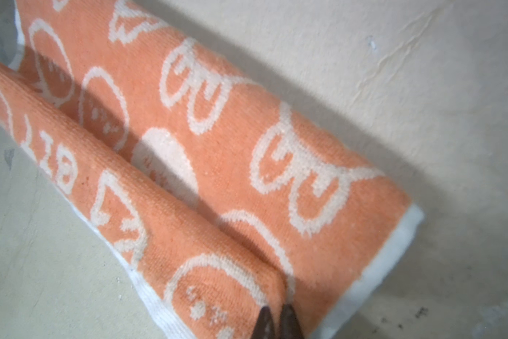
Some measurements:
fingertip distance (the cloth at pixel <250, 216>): 4.0 cm
